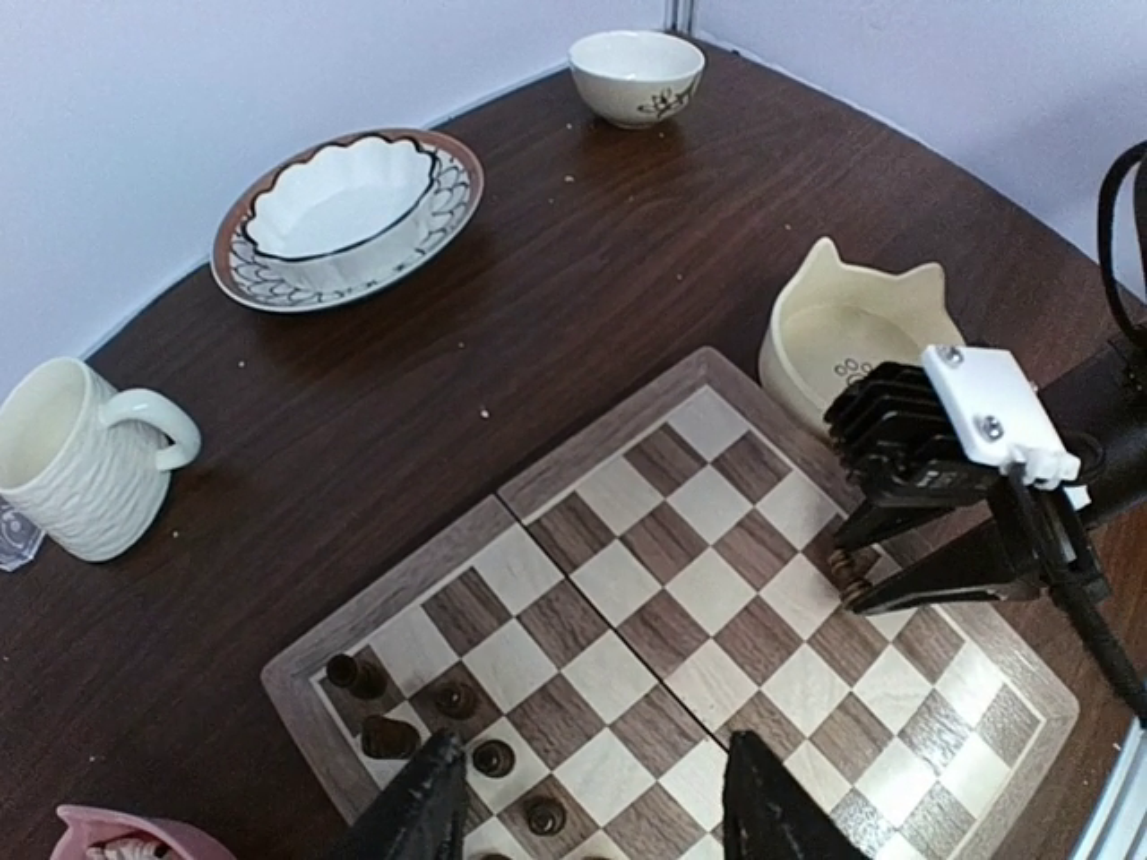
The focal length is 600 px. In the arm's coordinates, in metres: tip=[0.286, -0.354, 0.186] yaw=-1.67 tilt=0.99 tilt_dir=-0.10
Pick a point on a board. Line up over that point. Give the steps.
Board: pixel (635, 608)
Where the gripper would land: (597, 777)
Offset right in the image ≈ 0.017 m
Offset up in the image ≈ 0.073 m
Image right, in the arm's axes = (cos(yaw), sin(yaw)) = (cos(-1.67), sin(-1.67)) = (-0.099, -0.995)
Image up, in the arm's axes = (-sin(yaw), cos(yaw)) = (0.995, -0.099)
Move = offset right · image right + offset up · image up = 0.017 · (-0.099, -0.995) + 0.073 · (0.995, -0.099) = (0.071, -0.024) m
New position = tip + move = (0.286, -0.354) + (0.071, -0.024) = (0.357, -0.378) m
Length of the move = √(0.071² + (-0.024)²) = 0.075 m
Lined up before moving (within 0.02 m)? 0.075 ≥ 0.02, so no
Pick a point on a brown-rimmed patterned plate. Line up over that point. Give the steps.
Brown-rimmed patterned plate: pixel (244, 278)
Where the gripper would land: (597, 777)
Offset right in the image ≈ -0.246 m
Offset up in the image ≈ 0.290 m
Image right, in the arm's axes = (cos(yaw), sin(yaw)) = (cos(-1.67), sin(-1.67)) = (-0.099, -0.995)
Image up, in the arm's axes = (-sin(yaw), cos(yaw)) = (0.995, -0.099)
Move = offset right · image right + offset up · image up = -0.246 · (-0.099, -0.995) + 0.290 · (0.995, -0.099) = (0.313, 0.216) m
New position = tip + move = (0.286, -0.354) + (0.313, 0.216) = (0.599, -0.138) m
Length of the move = √(0.313² + 0.216²) = 0.380 m
Lined up before moving (within 0.02 m)? 0.380 ≥ 0.02, so no
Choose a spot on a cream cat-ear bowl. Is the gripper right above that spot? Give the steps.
Cream cat-ear bowl: pixel (846, 318)
Where the gripper would land: (597, 777)
Offset right in the image ≈ 0.160 m
Offset up in the image ≈ 0.257 m
Image right, in the arm's axes = (cos(yaw), sin(yaw)) = (cos(-1.67), sin(-1.67)) = (-0.099, -0.995)
Image up, in the arm's axes = (-sin(yaw), cos(yaw)) = (0.995, -0.099)
Move = offset right · image right + offset up · image up = 0.160 · (-0.099, -0.995) + 0.257 · (0.995, -0.099) = (0.240, -0.185) m
New position = tip + move = (0.286, -0.354) + (0.240, -0.185) = (0.526, -0.539) m
Length of the move = √(0.240² + (-0.185)²) = 0.303 m
Lined up (within 0.02 m)? 0.303 ≥ 0.02, so no
